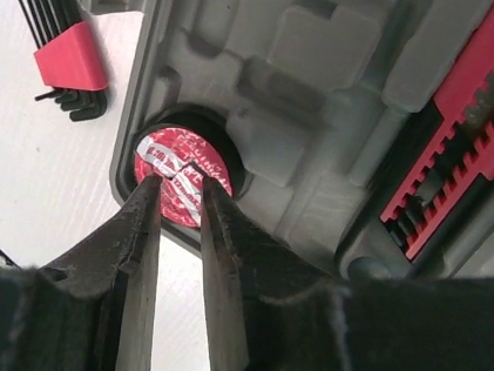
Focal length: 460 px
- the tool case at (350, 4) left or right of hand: right
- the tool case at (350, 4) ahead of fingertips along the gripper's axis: 23mm
